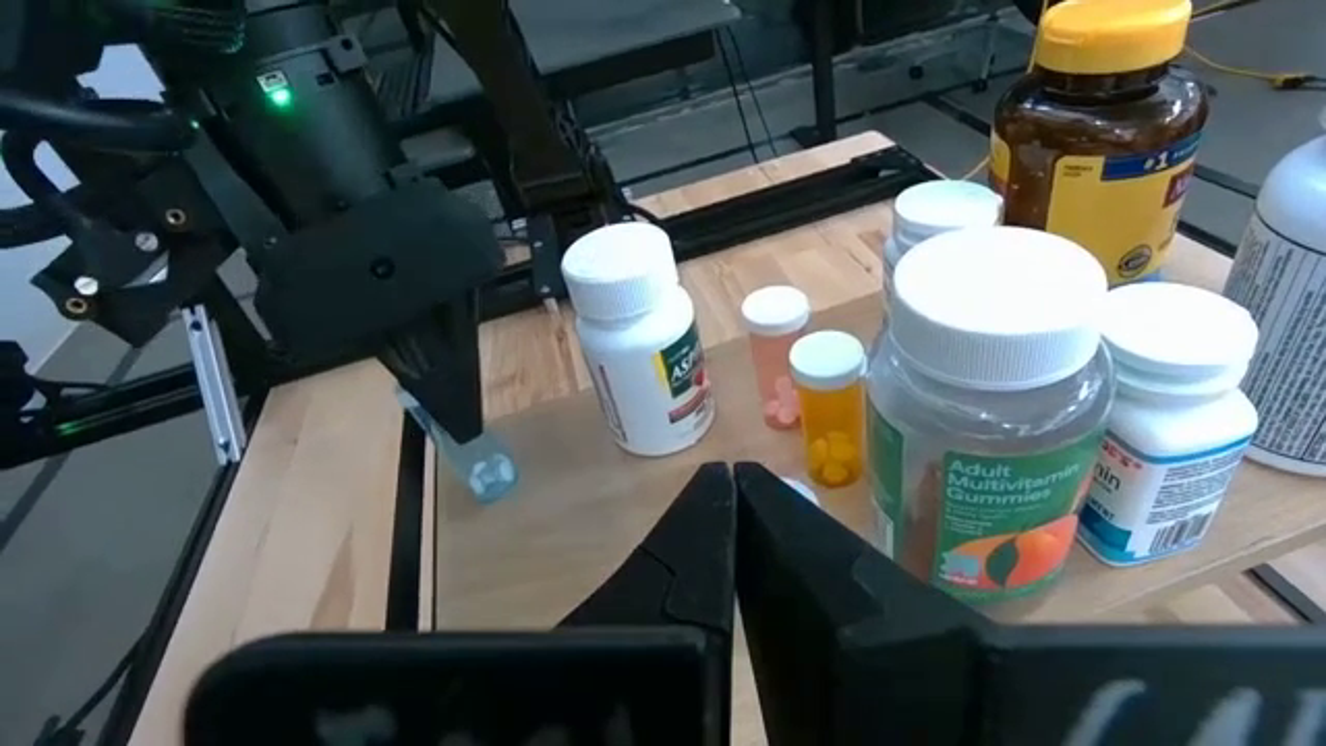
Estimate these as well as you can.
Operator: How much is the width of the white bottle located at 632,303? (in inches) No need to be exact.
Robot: Approx. 2 in
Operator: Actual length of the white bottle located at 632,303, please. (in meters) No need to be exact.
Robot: Approx. 0.10 m
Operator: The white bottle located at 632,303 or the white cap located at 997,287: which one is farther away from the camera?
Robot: The white bottle
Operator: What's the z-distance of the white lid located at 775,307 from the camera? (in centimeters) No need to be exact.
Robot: Approx. 27 cm
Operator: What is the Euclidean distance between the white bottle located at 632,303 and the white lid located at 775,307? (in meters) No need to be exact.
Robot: Approx. 0.06 m
